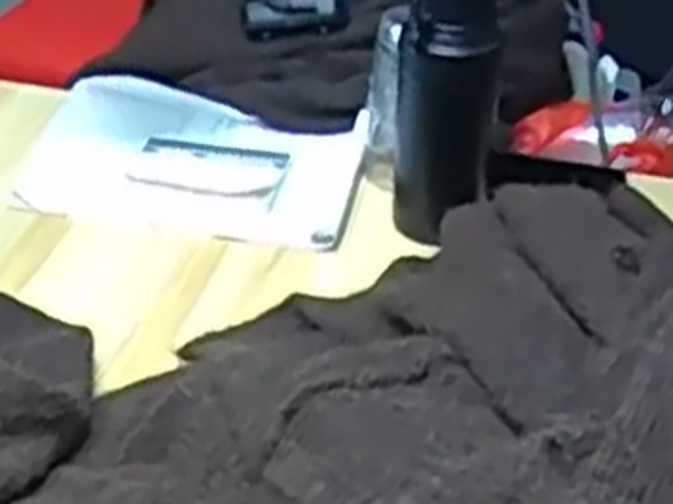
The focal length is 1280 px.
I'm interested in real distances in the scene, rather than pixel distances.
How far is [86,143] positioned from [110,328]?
248 mm

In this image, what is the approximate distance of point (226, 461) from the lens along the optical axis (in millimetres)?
803

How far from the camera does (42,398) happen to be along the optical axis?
2.772 ft

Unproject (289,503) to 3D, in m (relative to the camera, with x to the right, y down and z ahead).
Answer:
(-0.026, 0.141, 0.724)

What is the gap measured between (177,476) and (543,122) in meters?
0.624

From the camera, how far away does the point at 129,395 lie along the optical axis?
924 millimetres

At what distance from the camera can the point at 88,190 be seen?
1.117m

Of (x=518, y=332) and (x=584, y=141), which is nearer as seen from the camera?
(x=518, y=332)

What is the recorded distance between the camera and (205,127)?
1199 mm

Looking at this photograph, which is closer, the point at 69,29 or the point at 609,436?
the point at 609,436

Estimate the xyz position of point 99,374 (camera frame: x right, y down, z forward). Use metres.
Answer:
(-0.173, 0.090, 0.950)

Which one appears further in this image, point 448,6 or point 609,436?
point 448,6

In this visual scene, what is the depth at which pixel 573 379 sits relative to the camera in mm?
743

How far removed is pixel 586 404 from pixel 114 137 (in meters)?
0.610

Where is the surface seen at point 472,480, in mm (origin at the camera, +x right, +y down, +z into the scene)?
(74, 123, 689)

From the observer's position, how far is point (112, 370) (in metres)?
0.952

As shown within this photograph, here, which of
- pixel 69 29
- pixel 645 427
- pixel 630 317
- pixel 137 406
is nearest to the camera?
pixel 645 427

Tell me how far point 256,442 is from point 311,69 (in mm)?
537

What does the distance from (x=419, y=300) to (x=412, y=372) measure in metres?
0.094

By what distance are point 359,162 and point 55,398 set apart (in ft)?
1.368

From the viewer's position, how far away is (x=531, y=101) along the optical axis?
4.320 feet

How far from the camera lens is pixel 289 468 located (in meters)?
0.742

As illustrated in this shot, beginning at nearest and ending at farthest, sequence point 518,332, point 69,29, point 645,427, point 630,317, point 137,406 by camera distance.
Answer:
point 645,427, point 630,317, point 518,332, point 137,406, point 69,29
